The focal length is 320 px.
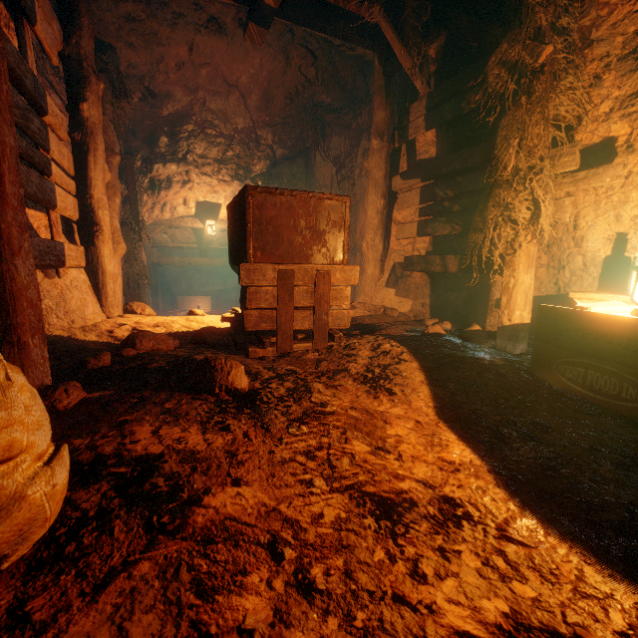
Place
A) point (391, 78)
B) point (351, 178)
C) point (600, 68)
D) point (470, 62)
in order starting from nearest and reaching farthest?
point (600, 68)
point (470, 62)
point (391, 78)
point (351, 178)

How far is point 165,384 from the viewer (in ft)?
6.43

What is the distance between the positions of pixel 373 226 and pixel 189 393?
448 centimetres

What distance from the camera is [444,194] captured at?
446 centimetres

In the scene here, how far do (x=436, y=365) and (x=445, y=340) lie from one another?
95 cm

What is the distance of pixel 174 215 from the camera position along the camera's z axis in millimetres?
10016

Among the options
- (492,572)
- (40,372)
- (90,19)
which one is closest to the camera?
(492,572)

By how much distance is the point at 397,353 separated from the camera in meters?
2.83

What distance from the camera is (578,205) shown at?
3291 mm

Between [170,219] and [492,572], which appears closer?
[492,572]

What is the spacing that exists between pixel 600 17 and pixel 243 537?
15.6 feet

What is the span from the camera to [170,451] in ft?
4.65

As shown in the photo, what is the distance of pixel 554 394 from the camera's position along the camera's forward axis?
2305mm

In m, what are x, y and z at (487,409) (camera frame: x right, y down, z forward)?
(1.11, 0.59, 2.09)

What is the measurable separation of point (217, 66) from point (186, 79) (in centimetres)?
63

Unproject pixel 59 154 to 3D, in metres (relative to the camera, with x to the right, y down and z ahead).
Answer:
(-2.58, -1.64, 3.17)

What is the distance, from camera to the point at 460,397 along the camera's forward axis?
2.18 metres

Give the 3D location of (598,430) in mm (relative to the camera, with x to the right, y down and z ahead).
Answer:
(1656, 658, 1890)

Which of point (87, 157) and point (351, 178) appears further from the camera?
point (351, 178)

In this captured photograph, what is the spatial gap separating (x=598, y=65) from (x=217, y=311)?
64.1ft

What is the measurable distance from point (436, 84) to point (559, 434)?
16.1ft

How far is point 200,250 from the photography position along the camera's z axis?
12258 millimetres

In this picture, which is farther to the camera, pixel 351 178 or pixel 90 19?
pixel 351 178
